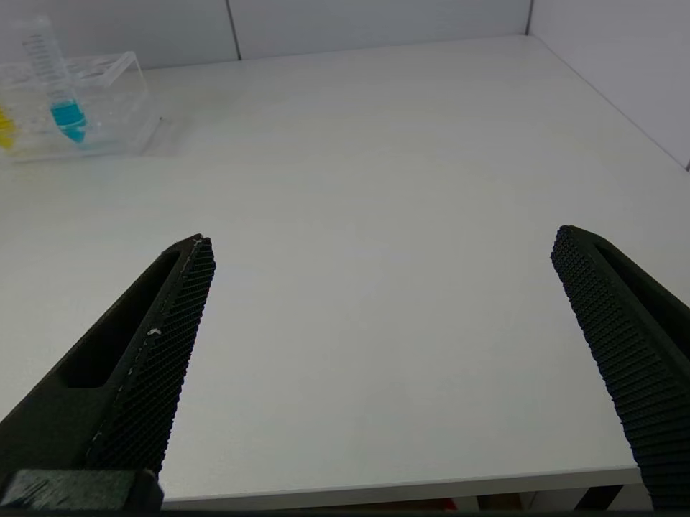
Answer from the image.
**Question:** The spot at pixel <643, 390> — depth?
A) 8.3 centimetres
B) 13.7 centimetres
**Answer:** A)

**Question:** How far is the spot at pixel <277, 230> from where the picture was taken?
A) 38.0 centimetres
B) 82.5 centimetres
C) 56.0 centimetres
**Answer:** A)

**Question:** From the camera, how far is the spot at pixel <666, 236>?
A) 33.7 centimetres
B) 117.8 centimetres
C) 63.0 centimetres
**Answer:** A)

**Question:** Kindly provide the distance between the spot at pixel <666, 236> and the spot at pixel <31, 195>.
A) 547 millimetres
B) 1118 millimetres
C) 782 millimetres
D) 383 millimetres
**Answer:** A)

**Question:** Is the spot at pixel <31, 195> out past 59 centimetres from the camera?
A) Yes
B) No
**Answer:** B)

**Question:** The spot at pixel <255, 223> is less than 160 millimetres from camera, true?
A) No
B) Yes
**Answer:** A)

